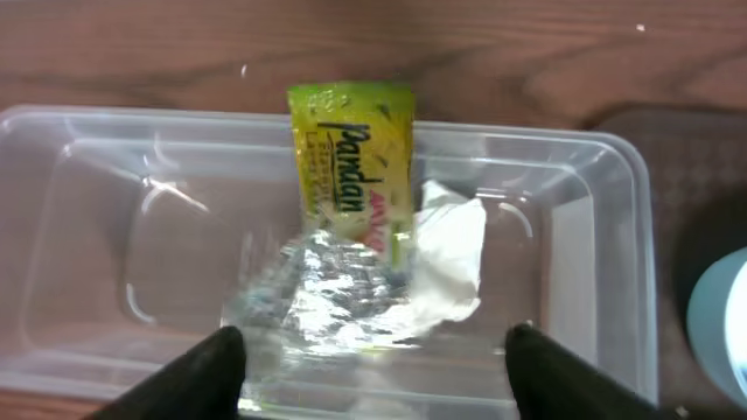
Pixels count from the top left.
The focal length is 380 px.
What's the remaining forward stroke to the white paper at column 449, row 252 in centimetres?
14 centimeters
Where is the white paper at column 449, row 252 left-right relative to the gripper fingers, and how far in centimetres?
right 5 centimeters
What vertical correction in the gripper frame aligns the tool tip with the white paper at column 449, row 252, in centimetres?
down 6 centimeters
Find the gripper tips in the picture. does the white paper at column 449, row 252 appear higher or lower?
higher
